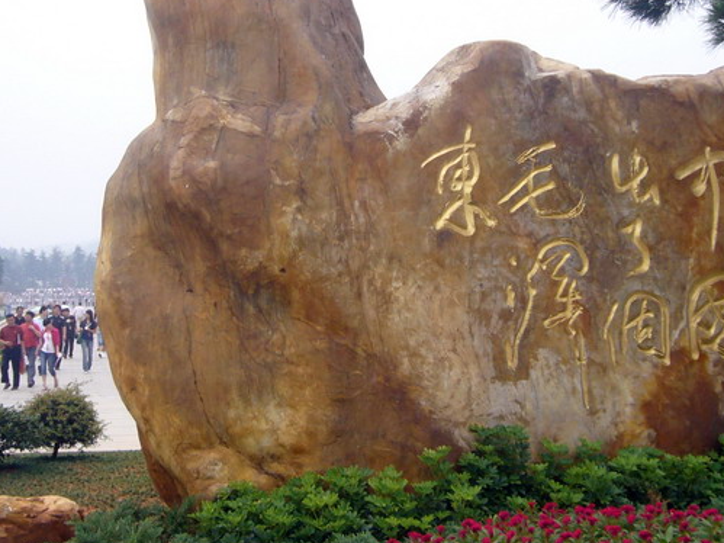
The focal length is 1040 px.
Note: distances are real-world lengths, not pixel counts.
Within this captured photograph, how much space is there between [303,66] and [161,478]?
2291 mm

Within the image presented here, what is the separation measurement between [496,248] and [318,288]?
3.26 feet

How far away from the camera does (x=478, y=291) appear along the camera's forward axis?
5434mm

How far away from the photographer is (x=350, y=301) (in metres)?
5.24

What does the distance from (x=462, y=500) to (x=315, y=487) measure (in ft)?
2.26

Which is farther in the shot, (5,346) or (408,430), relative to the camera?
(5,346)

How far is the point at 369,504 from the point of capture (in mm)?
4841

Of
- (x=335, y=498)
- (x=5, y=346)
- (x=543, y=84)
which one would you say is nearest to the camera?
(x=335, y=498)

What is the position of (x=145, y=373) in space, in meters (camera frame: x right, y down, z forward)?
(-1.08, 0.51, 5.23)

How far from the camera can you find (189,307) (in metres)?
5.24

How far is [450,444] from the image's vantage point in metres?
5.32

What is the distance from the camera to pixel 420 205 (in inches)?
213

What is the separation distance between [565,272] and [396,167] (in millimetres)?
1082

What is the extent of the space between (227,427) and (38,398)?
3.87m

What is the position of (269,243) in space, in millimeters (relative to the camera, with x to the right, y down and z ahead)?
(-460, -140, 5155)

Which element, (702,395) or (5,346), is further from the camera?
(5,346)

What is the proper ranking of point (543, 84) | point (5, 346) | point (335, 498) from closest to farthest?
point (335, 498)
point (543, 84)
point (5, 346)

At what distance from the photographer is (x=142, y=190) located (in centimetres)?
524

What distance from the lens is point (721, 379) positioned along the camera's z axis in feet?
19.2

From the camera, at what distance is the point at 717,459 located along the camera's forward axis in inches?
223

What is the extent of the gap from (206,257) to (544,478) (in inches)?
79.5

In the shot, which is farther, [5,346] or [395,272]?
[5,346]

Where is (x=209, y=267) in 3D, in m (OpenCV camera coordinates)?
(-0.76, -0.02, 5.22)
